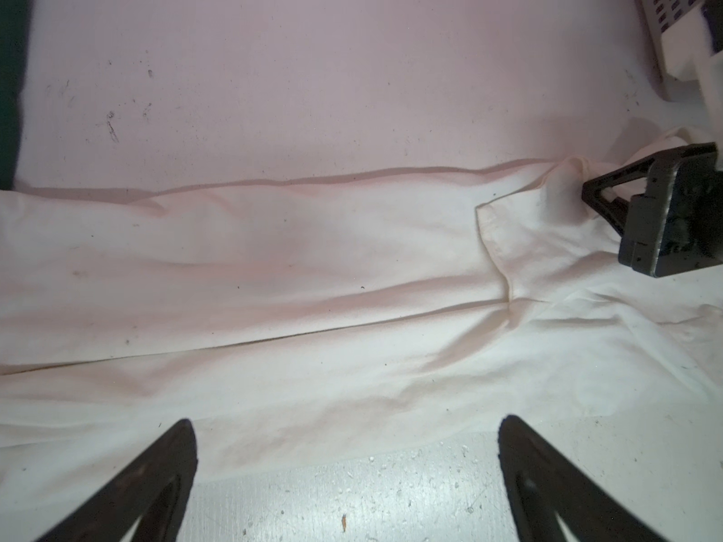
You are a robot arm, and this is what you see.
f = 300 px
The camera sees pixel (567, 517) at a depth of 2.8 in.
Pixel (343, 349) lies at roughly 8.9 in from the camera.
Relative to the camera, pixel (551, 145) sits at a depth of 11.9 in.
The straight-line distance between pixel (58, 365) and pixel (343, 349) is 7.4 in.
Along the camera's viewing axis, pixel (447, 343) is 9.7 in out.
